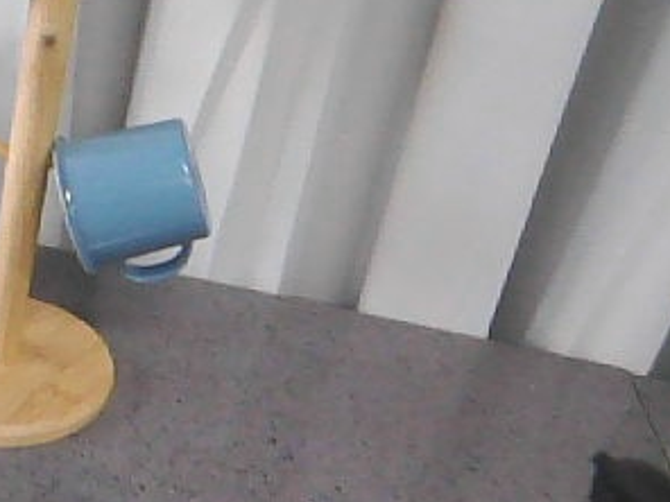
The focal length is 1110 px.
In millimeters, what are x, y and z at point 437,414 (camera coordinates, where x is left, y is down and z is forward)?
(-65, 104, 711)

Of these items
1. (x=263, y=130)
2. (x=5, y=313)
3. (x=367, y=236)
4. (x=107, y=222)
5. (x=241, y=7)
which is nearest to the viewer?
(x=107, y=222)

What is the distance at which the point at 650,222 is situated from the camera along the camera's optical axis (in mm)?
757

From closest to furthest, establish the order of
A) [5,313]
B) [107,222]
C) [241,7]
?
1. [107,222]
2. [5,313]
3. [241,7]

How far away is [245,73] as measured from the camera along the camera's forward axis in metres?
0.69

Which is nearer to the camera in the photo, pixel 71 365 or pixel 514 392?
pixel 71 365

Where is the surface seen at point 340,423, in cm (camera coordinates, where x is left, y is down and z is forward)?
(-0.3, 10.5, 67.7)

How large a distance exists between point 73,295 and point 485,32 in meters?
0.31

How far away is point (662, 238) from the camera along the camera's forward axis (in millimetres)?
762

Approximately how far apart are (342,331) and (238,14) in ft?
0.75

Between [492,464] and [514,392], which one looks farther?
[514,392]

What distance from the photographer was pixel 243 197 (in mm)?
748

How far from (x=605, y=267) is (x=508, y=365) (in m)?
0.09

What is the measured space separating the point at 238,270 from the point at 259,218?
46 mm

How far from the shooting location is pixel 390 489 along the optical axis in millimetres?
635

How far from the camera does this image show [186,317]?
732mm

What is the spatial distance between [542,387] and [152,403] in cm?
27.8

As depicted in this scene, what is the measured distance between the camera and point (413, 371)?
0.75 m

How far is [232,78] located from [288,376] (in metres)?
0.19

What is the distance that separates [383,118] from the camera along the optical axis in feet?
2.42

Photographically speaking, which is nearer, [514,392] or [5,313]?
[5,313]

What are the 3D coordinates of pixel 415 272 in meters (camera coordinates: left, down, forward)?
(-0.056, 0.015, 0.784)

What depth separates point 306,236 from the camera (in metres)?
0.77
